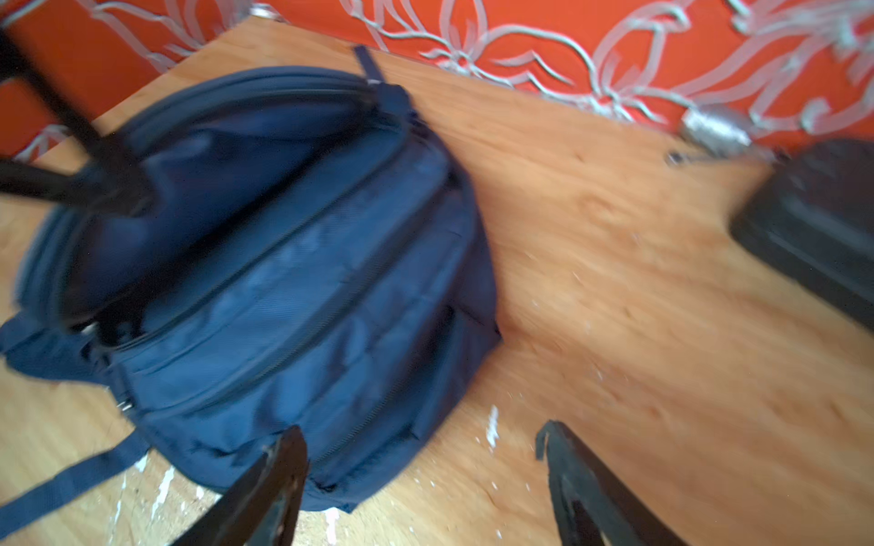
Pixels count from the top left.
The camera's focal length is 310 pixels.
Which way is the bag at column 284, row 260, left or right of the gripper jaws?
Left.

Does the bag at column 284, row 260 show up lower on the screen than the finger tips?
No.

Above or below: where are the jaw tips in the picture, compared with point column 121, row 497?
Above.

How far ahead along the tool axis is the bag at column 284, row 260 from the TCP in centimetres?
About 12.1 centimetres.

